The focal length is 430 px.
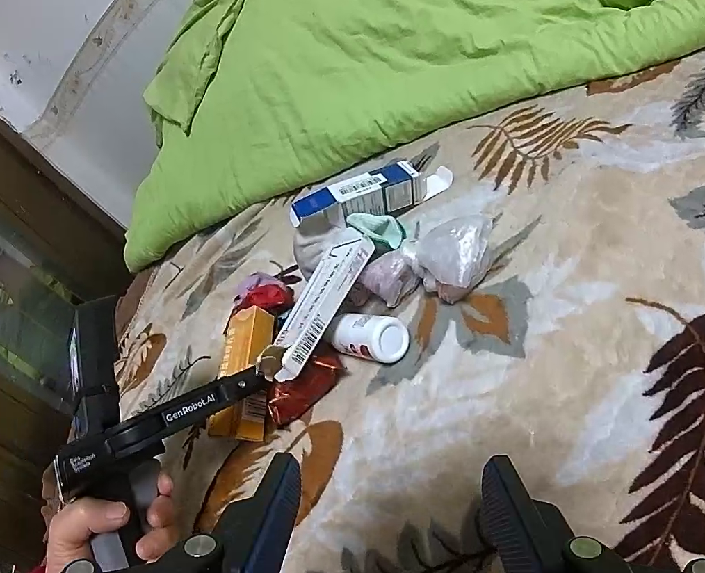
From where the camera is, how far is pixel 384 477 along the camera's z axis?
22.1 cm

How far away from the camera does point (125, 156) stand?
3.656ft

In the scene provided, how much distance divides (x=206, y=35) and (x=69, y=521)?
27.86 inches

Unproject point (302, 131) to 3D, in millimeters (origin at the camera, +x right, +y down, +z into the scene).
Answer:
(-69, -210, 549)

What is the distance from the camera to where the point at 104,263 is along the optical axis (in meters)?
1.140

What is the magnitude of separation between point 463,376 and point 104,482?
0.748 feet

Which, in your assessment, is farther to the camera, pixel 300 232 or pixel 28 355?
pixel 28 355

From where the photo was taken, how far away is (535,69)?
0.390 meters

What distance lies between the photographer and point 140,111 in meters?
1.005

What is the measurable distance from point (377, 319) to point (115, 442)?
181 mm

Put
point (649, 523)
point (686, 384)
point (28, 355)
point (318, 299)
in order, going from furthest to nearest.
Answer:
point (28, 355)
point (318, 299)
point (686, 384)
point (649, 523)

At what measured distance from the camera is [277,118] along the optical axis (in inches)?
22.38

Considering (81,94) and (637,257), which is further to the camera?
(81,94)

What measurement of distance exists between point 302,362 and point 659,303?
8.87 inches

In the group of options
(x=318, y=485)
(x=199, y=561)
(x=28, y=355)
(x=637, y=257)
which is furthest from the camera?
(x=28, y=355)

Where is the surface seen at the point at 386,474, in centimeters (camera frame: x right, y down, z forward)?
(1.8, 10.5, 22.2)

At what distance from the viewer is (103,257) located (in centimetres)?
113.9

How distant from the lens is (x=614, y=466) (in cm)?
15.0

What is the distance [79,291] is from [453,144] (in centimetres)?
109.6

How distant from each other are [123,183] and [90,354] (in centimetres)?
118.3

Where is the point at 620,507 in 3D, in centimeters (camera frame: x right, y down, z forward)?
(11.3, 9.0, 13.6)

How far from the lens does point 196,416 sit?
237 mm
